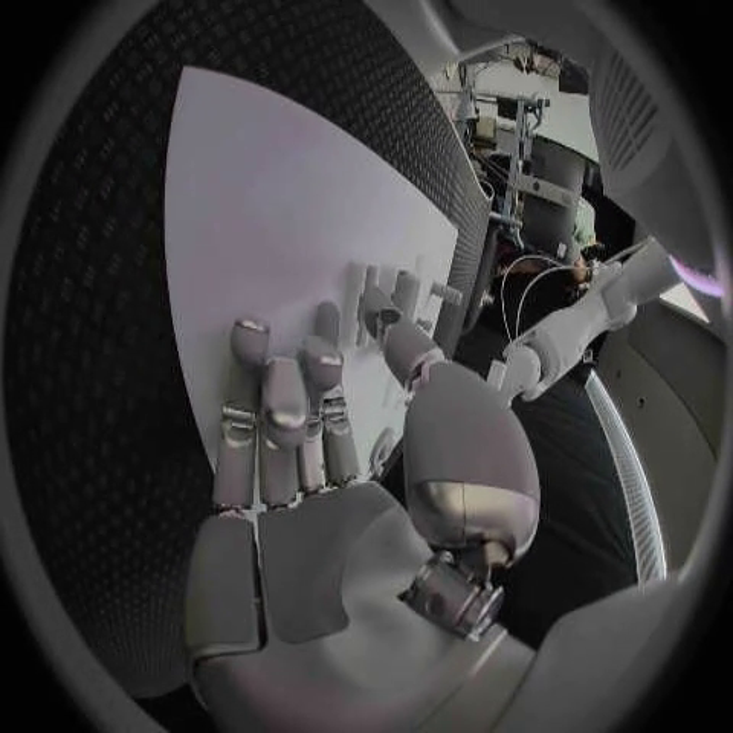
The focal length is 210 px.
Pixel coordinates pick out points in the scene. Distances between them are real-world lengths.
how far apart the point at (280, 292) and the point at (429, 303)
Roughly 24.6cm in a straight line.
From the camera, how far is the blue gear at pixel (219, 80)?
This image doesn't seem to have a blue gear in it.
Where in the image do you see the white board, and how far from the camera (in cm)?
(292, 214), 9.3cm
